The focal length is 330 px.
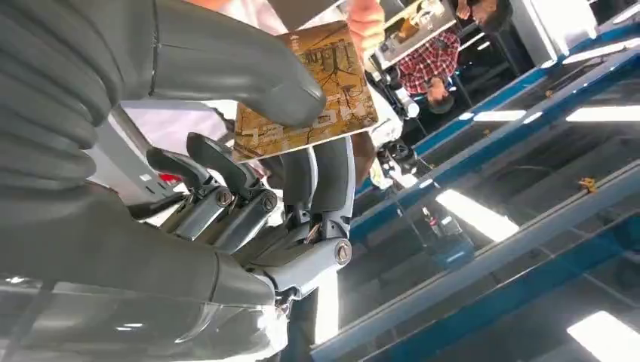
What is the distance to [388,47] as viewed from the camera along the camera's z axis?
105.43 inches

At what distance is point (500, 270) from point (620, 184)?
964mm

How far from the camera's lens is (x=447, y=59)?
9.454ft

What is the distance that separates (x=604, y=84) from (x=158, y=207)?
4721mm

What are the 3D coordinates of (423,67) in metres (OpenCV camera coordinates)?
(0.910, -1.029, 2.886)

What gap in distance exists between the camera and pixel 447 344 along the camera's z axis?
6.819 feet

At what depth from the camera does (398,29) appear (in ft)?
8.792

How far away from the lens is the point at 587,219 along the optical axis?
2235mm

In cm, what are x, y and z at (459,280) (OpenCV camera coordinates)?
(102.9, 71.9, 241.0)

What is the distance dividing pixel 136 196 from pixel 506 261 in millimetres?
2391

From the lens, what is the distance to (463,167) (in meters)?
3.945

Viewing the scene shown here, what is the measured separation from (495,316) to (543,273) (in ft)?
1.293

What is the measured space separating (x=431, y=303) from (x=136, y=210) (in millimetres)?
2115

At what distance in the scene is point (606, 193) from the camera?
219.2 centimetres

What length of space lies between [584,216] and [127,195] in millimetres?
2777

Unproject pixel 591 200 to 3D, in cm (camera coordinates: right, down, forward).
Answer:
(184.9, 11.6, 220.6)

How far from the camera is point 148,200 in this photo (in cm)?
131.3

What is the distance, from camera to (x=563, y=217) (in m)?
2.246
